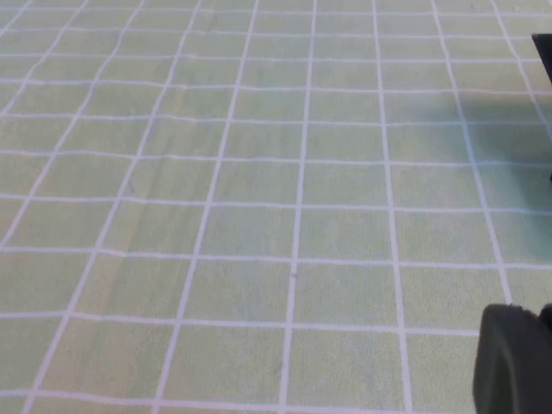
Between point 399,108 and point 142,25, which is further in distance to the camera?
point 142,25

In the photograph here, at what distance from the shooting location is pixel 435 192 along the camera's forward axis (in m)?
0.331

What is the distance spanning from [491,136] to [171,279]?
20.7 centimetres

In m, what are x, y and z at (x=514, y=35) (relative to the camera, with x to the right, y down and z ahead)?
(0.178, -0.128, 0.468)

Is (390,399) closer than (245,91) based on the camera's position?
Yes

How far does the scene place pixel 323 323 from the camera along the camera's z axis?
0.874 feet

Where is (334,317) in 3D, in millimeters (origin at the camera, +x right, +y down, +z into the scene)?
(25, 48, 269)

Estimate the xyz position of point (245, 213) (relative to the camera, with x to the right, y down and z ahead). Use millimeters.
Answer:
(-16, 3, 324)

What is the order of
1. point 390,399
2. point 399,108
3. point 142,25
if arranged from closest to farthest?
1. point 390,399
2. point 399,108
3. point 142,25

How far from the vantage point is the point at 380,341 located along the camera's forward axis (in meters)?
0.258

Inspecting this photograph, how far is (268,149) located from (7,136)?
0.526 ft

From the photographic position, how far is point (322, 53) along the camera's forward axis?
459 mm

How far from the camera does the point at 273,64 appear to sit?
0.447m

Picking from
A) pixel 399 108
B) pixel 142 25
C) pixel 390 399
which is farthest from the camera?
pixel 142 25

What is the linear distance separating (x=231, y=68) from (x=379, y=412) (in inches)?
11.20

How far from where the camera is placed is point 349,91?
416 mm

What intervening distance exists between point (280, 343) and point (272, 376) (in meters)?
0.016

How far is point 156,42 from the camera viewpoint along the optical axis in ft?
1.572

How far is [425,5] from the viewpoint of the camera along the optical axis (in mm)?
515

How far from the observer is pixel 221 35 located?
485 mm

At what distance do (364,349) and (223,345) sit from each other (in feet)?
0.191

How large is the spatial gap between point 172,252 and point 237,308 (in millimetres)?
50

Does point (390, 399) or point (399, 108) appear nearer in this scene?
point (390, 399)
